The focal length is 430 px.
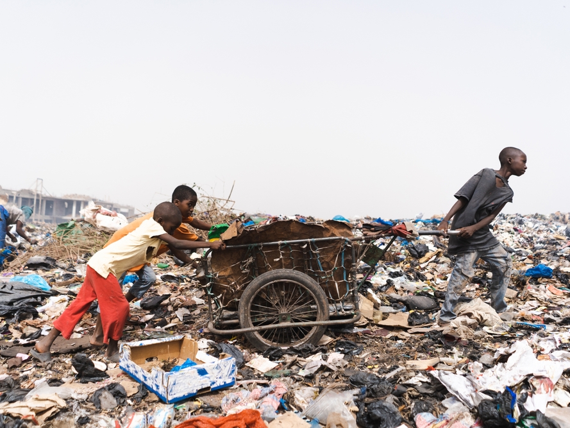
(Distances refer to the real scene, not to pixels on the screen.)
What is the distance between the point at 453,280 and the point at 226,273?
2288 mm

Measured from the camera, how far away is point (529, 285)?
5.90m

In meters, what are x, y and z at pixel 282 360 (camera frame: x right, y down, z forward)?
(-0.02, 1.21, 3.52)

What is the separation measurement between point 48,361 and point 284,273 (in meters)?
2.15

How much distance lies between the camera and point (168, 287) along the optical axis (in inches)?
250

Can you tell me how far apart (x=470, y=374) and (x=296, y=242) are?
64.3 inches

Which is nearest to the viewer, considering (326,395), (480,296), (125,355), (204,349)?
(326,395)

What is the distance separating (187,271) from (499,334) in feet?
17.1

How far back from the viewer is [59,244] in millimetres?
8476

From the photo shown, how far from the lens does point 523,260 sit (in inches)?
305

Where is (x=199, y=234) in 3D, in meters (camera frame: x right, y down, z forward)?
(-1.62, 0.39, 8.13)

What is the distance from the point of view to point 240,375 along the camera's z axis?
3.28 metres

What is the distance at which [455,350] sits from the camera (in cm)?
360

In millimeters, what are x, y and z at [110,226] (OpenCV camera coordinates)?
(-3410, 241, 8369)

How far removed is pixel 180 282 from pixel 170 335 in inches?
94.2

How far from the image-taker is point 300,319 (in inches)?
155

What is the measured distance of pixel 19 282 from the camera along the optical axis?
5.99 meters

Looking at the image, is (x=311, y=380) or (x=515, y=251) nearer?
(x=311, y=380)

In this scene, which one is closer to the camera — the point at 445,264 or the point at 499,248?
the point at 499,248

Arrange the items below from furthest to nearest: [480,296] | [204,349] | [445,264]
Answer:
[445,264], [480,296], [204,349]

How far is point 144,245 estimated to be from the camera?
12.2 feet

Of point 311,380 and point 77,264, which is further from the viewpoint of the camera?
point 77,264

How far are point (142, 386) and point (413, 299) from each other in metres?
3.30
